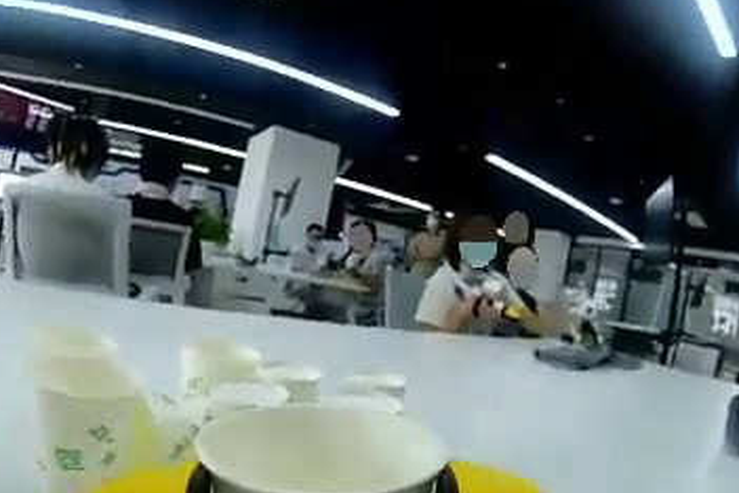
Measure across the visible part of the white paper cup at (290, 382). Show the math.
Real span ~ 4.3 cm
Edge pixels: (262, 378), (319, 386)
Apparent span = sqrt((319 - 262)**2 + (386 - 378)**2) = 58 px
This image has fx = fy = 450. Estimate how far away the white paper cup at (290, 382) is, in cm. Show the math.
Distance = focal length * real span / apparent span = 450 * 4.3 / 58 = 33.4 cm
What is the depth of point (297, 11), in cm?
294.1
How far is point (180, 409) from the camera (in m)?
0.265
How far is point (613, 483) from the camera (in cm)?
36.7
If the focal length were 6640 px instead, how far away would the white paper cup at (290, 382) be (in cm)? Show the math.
Distance = focal length * real span / apparent span = 6640 * 4.3 / 58 = 492.3 cm
